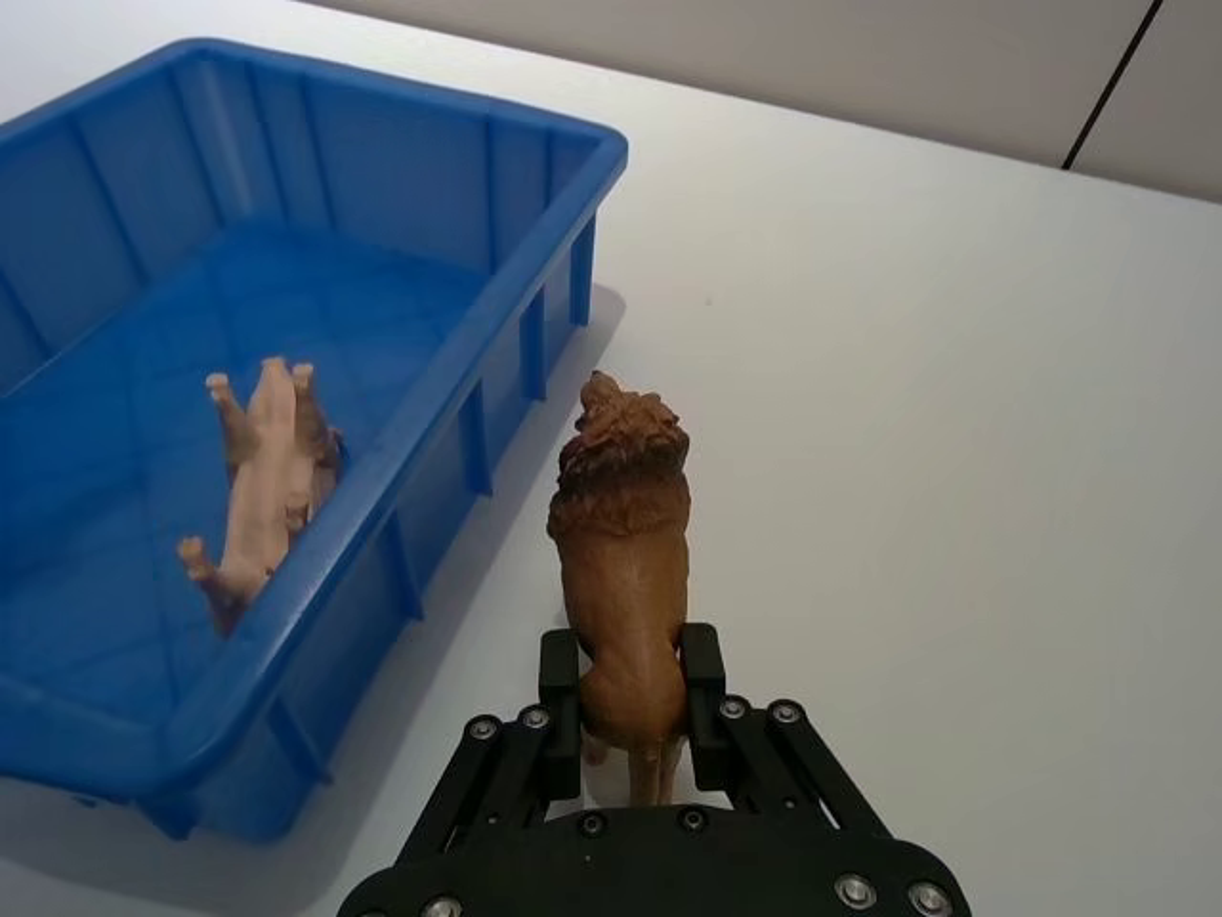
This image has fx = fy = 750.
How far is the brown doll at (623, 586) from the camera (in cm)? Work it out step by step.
True span ~ 2.8 cm
Endpoints: (562, 585), (686, 589)
Apparent span = sqrt((686 - 562)**2 + (589 - 585)**2) = 124 px
Depth = focal length * true span / apparent span = 750 * 2.8 / 124 = 16.9 cm
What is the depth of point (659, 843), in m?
0.11
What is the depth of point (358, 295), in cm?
29.9
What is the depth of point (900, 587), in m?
0.23
